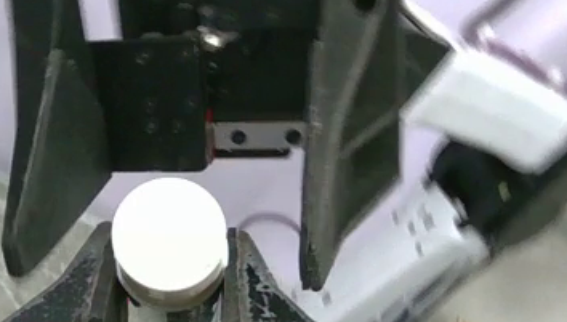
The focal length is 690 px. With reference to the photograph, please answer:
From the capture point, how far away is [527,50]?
852 millimetres

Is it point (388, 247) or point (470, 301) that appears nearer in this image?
point (388, 247)

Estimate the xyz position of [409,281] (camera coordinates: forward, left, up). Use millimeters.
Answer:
(581, -101, -98)

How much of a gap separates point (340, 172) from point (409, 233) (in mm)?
398

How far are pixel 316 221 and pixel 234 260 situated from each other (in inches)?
2.40

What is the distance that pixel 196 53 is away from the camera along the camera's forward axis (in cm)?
23.9

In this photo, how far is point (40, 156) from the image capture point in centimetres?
19.2

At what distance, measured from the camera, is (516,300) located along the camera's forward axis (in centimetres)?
115.2

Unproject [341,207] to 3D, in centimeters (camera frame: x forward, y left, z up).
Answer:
(20.0, -1.6, -1.3)

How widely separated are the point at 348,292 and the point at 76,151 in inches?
15.73

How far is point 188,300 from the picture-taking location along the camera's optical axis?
99mm

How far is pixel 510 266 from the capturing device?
1.109 m

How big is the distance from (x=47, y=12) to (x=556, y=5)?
2.416 feet

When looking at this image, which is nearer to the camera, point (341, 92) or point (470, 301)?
point (341, 92)

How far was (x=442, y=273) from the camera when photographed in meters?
0.582

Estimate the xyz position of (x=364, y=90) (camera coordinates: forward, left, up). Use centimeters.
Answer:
(21.2, -2.4, 2.1)

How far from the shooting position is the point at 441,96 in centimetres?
41.6

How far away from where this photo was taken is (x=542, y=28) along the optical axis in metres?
0.838

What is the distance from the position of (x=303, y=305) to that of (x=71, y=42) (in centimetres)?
43.2

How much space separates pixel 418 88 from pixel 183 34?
16.1cm

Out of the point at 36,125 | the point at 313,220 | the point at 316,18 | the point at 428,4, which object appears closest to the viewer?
the point at 313,220

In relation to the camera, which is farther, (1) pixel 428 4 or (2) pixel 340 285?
(1) pixel 428 4

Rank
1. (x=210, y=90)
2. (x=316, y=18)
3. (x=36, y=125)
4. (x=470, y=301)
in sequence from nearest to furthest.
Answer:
1. (x=36, y=125)
2. (x=316, y=18)
3. (x=210, y=90)
4. (x=470, y=301)
